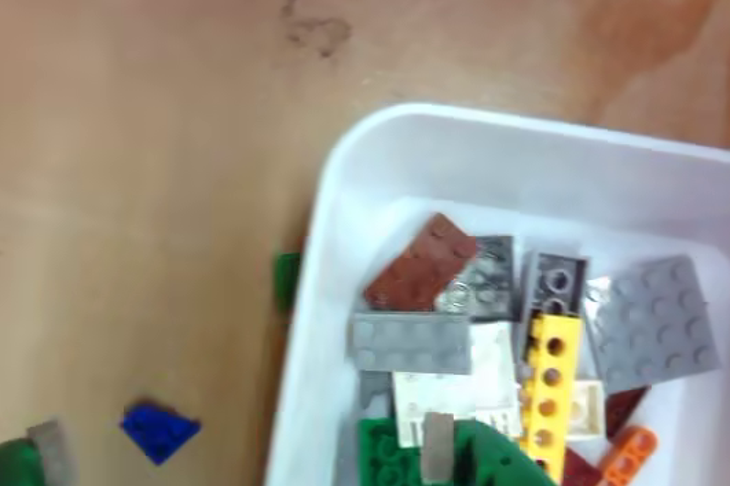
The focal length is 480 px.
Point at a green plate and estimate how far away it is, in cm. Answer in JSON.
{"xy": [392, 485], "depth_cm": 16.9}
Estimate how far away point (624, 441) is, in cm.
18.5
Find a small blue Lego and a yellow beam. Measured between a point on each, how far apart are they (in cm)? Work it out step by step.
Small blue Lego: at (161, 433), depth: about 18.5 cm
Yellow beam: at (549, 391), depth: about 17.1 cm
Offset across the image: about 14.5 cm
Depth offset = 18.5 - 17.1 = 1.4 cm
Total distance = sqrt(offset across the image^2 + depth offset^2) = sqrt(14.5^2 + 1.4^2) = 14.6 cm
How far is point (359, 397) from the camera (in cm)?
18.2
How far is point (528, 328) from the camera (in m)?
0.176
